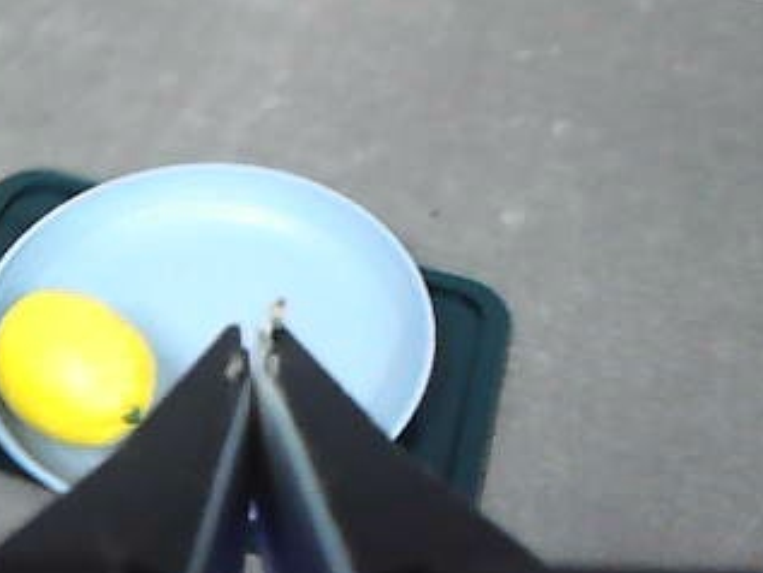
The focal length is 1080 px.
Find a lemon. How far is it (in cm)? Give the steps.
Location: (71, 369)
Endpoints: (32, 427), (110, 309)
Span in the image = √((110 - 32)² + (427 - 309)²) = 141 px
Physical span ≈ 5.4 cm
Distance from the camera = focal length · physical span / span in the image = 1080 · 5.4 / 141 = 41.4 cm
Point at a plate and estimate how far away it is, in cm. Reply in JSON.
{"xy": [285, 253], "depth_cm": 52.4}
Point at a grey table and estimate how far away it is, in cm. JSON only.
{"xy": [718, 174], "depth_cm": 60.0}
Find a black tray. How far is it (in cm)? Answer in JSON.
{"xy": [465, 379], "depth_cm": 48.3}
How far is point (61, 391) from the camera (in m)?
0.41
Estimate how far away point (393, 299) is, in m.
0.49
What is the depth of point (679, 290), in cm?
53.5
